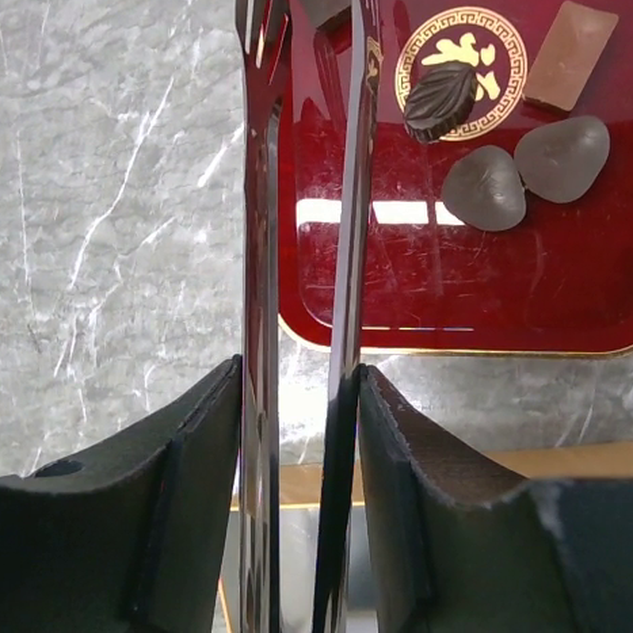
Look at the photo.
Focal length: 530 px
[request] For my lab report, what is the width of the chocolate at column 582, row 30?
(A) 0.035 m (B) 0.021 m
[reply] B
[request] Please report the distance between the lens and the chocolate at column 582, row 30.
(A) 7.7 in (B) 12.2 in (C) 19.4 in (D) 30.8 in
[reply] A
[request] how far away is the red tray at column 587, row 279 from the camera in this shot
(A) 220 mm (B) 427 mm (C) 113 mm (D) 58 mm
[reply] A
